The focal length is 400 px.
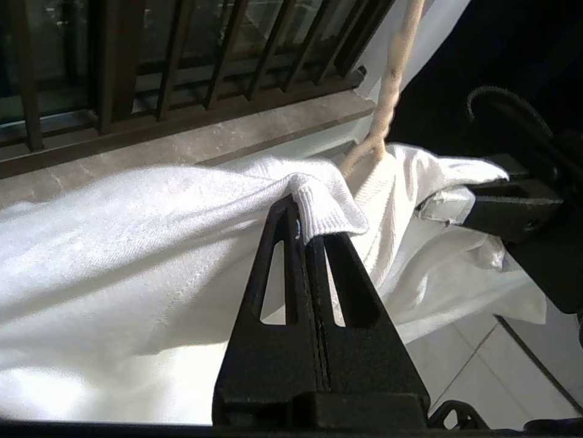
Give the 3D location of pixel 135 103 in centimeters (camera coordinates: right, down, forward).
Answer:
(-33.0, -24.3, 81.0)

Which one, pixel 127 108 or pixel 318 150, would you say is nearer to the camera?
pixel 127 108

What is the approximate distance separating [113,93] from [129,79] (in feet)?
0.142

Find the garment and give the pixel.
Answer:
[88, 244]

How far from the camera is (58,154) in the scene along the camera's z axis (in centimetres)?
72.8

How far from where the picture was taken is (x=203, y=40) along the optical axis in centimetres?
78.5

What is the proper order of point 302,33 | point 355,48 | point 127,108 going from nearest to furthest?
1. point 127,108
2. point 302,33
3. point 355,48

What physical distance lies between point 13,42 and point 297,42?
0.658m

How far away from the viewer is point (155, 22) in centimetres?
67.4

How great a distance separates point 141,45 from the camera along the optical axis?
2.286 feet

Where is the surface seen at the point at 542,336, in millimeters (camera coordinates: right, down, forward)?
(834, 393, 1360)

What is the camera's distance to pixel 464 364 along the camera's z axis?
1254 millimetres

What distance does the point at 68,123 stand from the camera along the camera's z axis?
2.466ft

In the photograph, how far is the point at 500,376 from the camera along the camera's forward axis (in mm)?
1285

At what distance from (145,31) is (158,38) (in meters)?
0.032

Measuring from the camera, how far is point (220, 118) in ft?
3.211

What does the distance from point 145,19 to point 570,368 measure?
156.9cm

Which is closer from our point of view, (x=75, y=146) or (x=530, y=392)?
(x=75, y=146)
